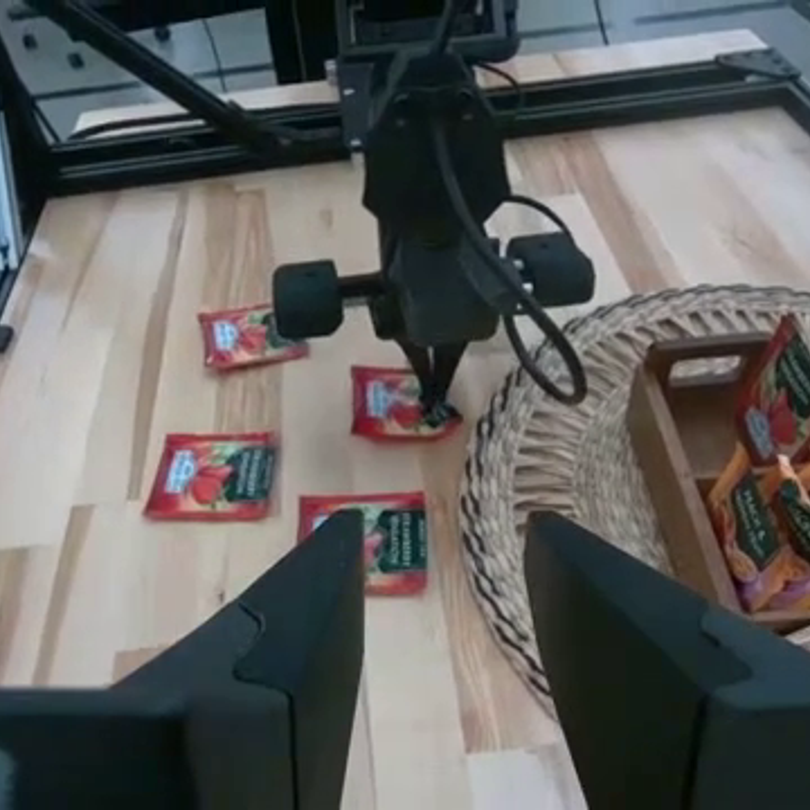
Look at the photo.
### In the picture, would the brown wooden tray seen at (680, 406) be moved right or left to get to the red strawberry tea sachet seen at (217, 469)?
left

### Compared with 20 centimeters, is the red strawberry tea sachet narrower?
yes

